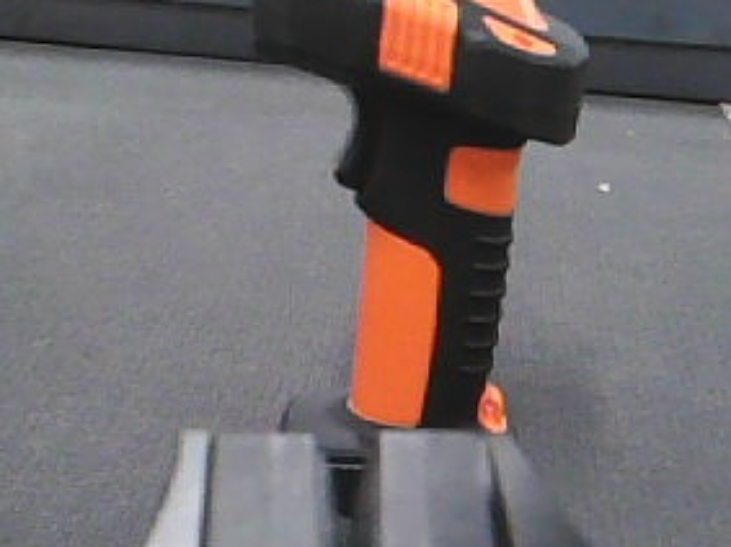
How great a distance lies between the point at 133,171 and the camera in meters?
0.686

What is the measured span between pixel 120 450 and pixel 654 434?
7.46 inches

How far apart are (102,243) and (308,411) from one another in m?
0.214

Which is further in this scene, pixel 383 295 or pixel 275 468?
pixel 383 295

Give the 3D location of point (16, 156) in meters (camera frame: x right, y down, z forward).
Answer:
(-0.195, -0.065, 0.701)

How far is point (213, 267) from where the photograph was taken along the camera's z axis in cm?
57.4

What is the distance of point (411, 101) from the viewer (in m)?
0.344

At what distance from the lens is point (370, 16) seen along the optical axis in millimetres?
329

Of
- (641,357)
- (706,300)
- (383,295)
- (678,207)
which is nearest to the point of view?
(383,295)

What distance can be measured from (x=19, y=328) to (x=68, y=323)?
0.063 ft

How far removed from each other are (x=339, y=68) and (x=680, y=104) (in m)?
0.592

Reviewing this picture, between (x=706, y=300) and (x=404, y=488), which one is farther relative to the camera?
(x=706, y=300)

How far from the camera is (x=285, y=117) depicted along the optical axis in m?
0.795

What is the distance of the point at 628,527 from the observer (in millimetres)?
411

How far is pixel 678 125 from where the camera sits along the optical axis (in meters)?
0.828

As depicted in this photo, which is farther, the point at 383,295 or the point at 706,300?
the point at 706,300

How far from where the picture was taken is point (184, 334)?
51.1 cm

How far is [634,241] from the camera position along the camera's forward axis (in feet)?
2.081

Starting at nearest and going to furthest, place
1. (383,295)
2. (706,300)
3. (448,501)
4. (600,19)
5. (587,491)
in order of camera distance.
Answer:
(448,501) < (383,295) < (587,491) < (706,300) < (600,19)

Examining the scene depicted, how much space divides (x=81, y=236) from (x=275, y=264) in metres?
0.096

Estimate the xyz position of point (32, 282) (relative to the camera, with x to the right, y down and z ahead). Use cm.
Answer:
(-14.4, 0.4, 54.9)

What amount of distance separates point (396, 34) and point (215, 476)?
237mm

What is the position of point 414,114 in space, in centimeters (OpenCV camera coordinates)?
(1.4, -4.5, 35.4)
